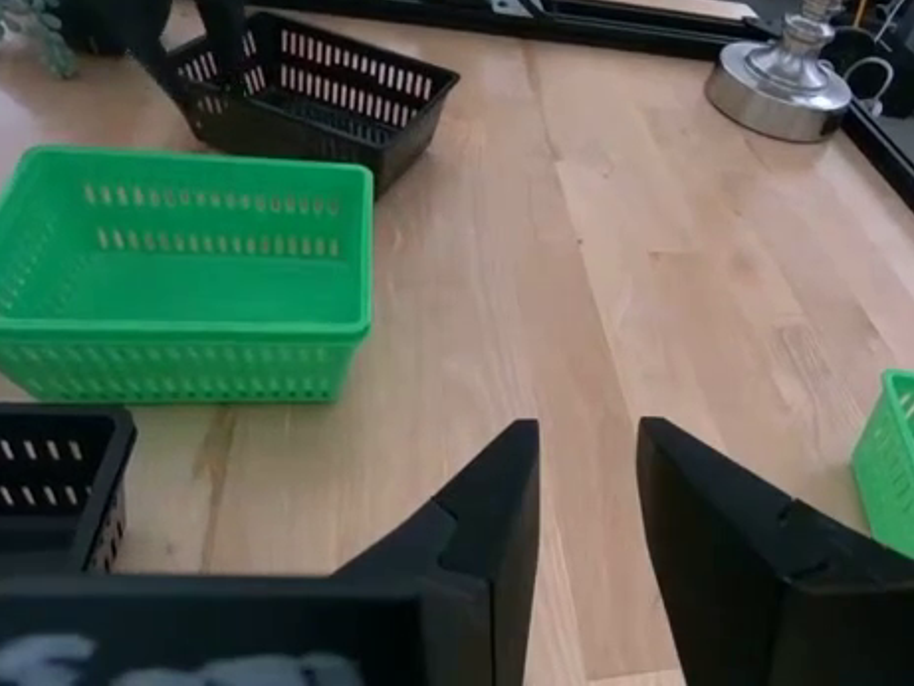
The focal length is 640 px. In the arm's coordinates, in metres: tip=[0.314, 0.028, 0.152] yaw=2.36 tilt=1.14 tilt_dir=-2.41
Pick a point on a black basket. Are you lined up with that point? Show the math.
Black basket: pixel (2, 468)
Going straight down, the gripper lands: below the picture
Offset right in the picture: about -0.172 m
Offset up in the picture: about 0.052 m
Picture right, in the arm's axes = (cos(yaw), sin(yaw)) = (cos(2.36), sin(2.36)) = (-0.710, 0.704)
Picture up, in the arm's axes = (-sin(yaw), cos(yaw)) = (-0.704, -0.710)
Move = offset right * picture right + offset up * picture up = -0.172 * (-0.710, 0.704) + 0.052 * (-0.704, -0.710) = (0.086, -0.158) m
Goal = tip + move = (0.314, 0.028) + (0.086, -0.158) = (0.400, -0.130) m
Length of the move = sqrt(0.086^2 + (-0.158)^2) = 0.180 m
Lined up (within 0.02 m)? 0.180 >= 0.02, so no
